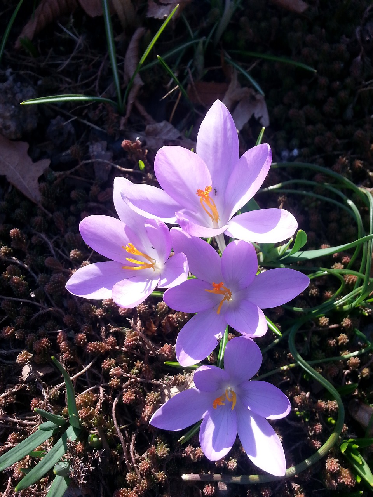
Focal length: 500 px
Q: I'm about to grab the clump of crocus flower at (212, 282). How wide is it? A rough figure will do. Answer in a sentence.
A: The real width of the clump of crocus flower at (212, 282) is roughly 0.08 meters.
Q: In the real world, how wide is the purple crocus flower at (213, 185)? A rough figure will do. Answer in a sentence.
A: A grasp on the purple crocus flower at (213, 185) requires a jaw opening of about 0.05 meters.
Q: What's the range from the camera to the purple crocus flower at (213, 185)? A rough figure will do. Answer in a sentence.
A: The z-distance from the camera to the purple crocus flower at (213, 185) is 0.18 meters.
Q: how far away is the purple petal at (218, 145) from the camera in this shot
A rough figure will do. Answer in a sentence.
A: The image puts the purple petal at (218, 145) at a depth of 0.18 meters.
Q: The clump of crocus flower at (212, 282) or the dry brown leaf at (131, 69): which one is nearer the camera? Answer in a sentence.
A: Out of the clump of crocus flower at (212, 282) and the dry brown leaf at (131, 69), closest to the camera is the clump of crocus flower.
